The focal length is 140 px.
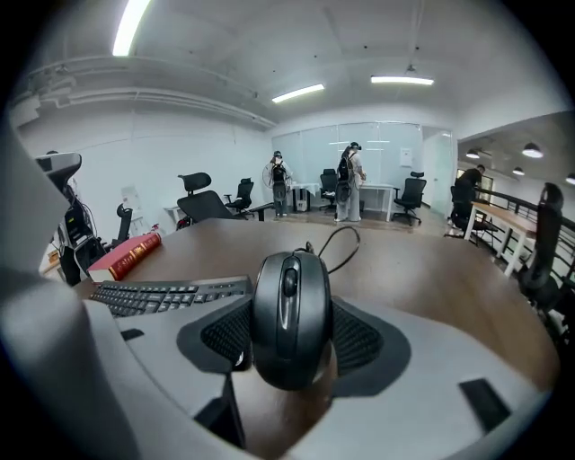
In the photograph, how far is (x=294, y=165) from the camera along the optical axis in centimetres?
387.7

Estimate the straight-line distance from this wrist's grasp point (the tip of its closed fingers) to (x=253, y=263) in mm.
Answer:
198

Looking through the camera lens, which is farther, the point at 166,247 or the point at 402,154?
the point at 402,154

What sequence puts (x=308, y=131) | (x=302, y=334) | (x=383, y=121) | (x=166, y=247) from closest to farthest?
(x=302, y=334), (x=166, y=247), (x=383, y=121), (x=308, y=131)

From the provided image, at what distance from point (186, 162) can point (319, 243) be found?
3214 millimetres

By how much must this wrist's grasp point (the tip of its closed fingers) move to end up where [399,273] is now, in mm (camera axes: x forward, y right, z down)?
(106, 212, 27)

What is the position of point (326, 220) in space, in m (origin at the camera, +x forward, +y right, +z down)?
(2.829, 0.749, -0.228)

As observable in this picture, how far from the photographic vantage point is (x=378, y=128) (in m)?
2.50

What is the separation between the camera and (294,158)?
379.9 cm

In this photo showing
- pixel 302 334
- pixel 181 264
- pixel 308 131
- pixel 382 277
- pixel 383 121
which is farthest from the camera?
pixel 308 131

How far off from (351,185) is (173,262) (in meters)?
2.72

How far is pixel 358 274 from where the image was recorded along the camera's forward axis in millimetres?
230

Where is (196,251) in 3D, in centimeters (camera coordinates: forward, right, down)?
(35.6, -28.4, 5.9)

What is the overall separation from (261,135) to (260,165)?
102.6cm

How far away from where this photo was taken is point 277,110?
11.276 ft

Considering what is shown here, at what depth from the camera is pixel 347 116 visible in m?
2.73

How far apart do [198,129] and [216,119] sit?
59.1 cm

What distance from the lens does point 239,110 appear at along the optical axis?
242.0 cm

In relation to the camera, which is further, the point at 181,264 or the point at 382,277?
the point at 181,264

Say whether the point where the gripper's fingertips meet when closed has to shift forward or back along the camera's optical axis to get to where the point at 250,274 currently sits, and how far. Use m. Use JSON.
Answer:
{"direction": "forward", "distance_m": 0.149}

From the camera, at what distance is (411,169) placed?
8.119ft

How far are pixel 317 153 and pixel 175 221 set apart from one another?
3798 mm

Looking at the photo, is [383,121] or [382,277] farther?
[383,121]

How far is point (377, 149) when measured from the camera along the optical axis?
271.0 cm

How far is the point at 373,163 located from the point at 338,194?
5.075ft

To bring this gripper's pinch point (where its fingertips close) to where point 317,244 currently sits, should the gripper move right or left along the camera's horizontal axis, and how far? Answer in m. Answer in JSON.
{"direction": "right", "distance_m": 0.076}

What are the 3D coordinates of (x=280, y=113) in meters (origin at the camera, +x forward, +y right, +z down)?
(3.431, -0.328, -3.651)
